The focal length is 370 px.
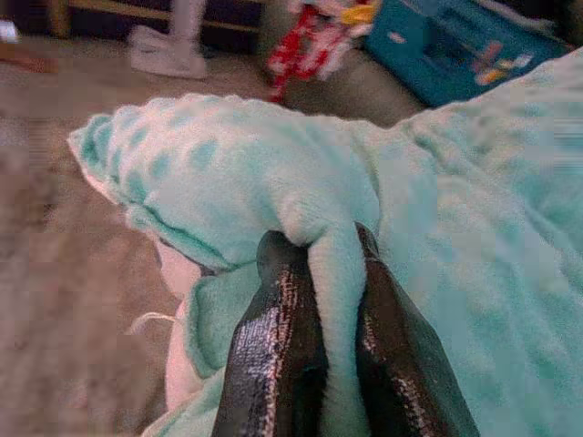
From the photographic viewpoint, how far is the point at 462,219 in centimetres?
12.5

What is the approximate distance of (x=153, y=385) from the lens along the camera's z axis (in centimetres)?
78.1

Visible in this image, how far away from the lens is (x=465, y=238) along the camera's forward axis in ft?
0.39

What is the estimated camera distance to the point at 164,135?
0.12 meters

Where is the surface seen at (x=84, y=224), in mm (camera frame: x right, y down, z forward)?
(-557, 11, 974)

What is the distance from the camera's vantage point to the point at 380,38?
1.14m

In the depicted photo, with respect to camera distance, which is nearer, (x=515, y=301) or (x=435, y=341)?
(x=435, y=341)

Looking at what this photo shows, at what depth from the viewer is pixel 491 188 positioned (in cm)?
13.9

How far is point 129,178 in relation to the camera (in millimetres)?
128

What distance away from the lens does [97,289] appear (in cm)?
87.9

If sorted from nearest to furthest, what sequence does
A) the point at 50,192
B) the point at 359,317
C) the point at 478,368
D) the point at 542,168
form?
the point at 359,317 < the point at 478,368 < the point at 542,168 < the point at 50,192

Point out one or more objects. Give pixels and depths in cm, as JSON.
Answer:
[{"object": "pillow", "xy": [455, 209], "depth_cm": 12.8}]

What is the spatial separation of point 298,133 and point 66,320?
907 millimetres

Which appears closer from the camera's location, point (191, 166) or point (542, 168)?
point (191, 166)

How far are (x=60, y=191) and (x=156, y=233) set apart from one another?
1.07m

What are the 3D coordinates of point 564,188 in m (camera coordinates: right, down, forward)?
(0.101, -0.012, 0.135)

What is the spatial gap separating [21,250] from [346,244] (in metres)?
1.06

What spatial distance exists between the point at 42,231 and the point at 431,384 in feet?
3.58
